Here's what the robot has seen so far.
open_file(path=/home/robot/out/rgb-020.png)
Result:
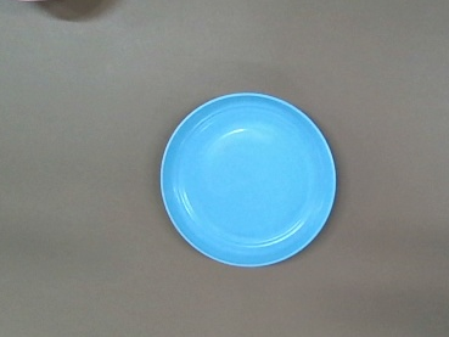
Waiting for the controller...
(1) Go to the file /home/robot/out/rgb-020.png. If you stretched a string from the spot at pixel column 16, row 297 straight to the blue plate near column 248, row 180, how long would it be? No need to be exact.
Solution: approximately 13 inches
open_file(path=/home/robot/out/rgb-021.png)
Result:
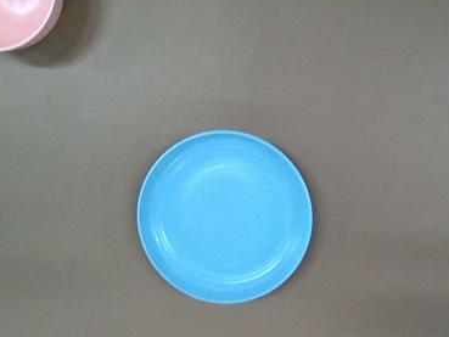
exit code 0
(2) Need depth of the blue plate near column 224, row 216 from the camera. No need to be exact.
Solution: approximately 22 inches
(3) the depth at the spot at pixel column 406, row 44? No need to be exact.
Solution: approximately 20 inches
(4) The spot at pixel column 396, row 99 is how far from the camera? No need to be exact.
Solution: approximately 20 inches
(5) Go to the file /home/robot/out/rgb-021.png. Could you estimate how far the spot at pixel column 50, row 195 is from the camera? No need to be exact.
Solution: approximately 23 inches
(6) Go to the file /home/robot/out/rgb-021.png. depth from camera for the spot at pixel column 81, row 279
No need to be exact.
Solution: approximately 23 inches
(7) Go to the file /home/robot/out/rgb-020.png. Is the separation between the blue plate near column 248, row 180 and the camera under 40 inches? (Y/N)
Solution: Y
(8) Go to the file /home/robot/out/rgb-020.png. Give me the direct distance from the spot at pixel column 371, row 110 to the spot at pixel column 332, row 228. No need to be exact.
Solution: approximately 6 inches
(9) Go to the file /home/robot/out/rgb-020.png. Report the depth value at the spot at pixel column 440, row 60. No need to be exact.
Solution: approximately 20 inches
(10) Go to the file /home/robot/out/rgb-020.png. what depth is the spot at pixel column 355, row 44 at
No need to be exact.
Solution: approximately 21 inches
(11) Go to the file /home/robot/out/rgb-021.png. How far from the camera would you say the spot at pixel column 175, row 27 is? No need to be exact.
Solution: approximately 22 inches
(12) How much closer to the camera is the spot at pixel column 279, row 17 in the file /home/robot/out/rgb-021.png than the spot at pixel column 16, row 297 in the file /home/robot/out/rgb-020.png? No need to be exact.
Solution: 3 inches
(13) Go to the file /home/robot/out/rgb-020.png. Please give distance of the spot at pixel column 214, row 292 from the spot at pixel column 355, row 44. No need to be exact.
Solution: approximately 13 inches
